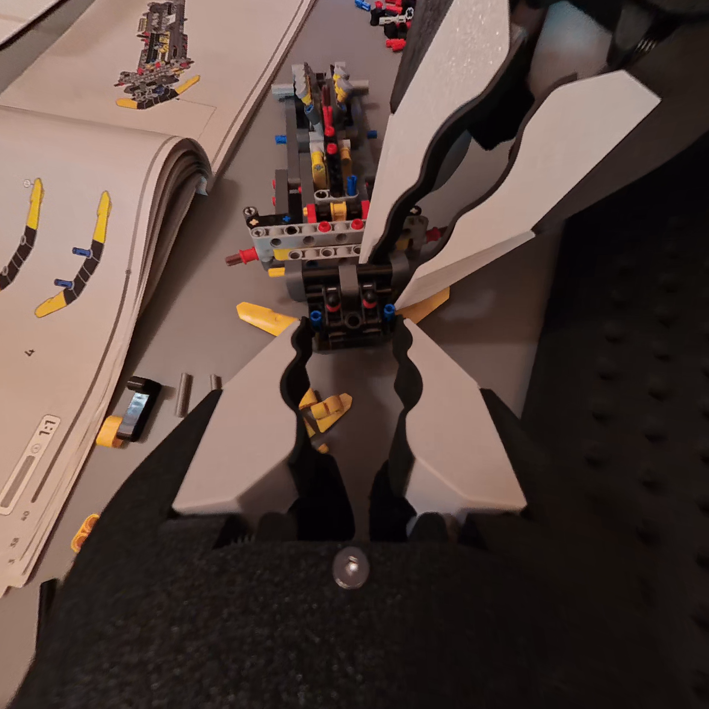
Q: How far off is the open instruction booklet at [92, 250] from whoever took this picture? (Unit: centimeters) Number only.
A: 17.0
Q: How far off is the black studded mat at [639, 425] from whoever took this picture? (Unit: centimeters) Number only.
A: 13.9
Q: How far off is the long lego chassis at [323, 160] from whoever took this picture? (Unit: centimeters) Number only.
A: 17.0
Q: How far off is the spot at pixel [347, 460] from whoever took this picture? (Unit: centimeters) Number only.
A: 15.4
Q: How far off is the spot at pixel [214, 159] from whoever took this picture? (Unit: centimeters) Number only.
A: 21.8
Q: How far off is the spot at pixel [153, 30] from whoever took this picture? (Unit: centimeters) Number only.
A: 27.2
